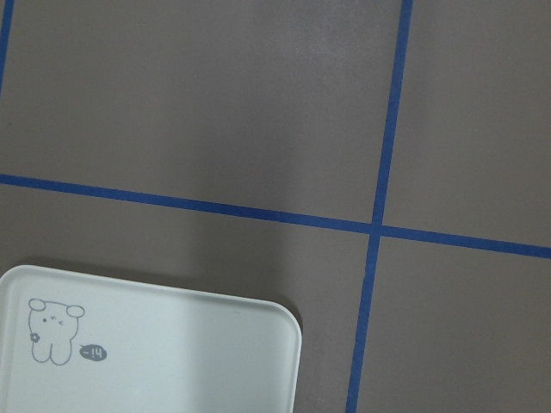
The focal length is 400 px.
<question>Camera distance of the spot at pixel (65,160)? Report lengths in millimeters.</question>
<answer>402 millimeters.</answer>
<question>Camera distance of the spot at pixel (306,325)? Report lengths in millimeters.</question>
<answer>382 millimeters.</answer>
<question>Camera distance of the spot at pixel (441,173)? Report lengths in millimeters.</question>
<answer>372 millimeters.</answer>
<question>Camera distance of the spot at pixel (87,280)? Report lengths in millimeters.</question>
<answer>396 millimeters.</answer>
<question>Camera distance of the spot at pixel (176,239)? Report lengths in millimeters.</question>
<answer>392 millimeters.</answer>
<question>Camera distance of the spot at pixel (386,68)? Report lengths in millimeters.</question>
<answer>377 millimeters.</answer>
